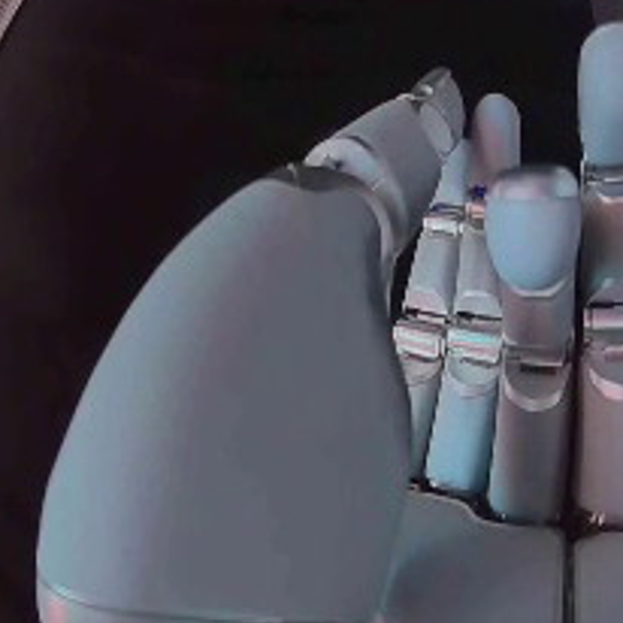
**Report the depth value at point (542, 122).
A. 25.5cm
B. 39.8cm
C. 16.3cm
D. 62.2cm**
D. 62.2cm

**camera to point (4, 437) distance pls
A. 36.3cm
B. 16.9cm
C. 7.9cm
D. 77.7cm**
D. 77.7cm

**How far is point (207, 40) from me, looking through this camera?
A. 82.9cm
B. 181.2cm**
A. 82.9cm

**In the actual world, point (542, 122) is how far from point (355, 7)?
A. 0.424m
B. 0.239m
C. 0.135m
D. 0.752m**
A. 0.424m

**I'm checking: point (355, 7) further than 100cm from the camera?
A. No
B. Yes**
A. No

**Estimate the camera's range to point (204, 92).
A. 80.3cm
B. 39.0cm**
A. 80.3cm

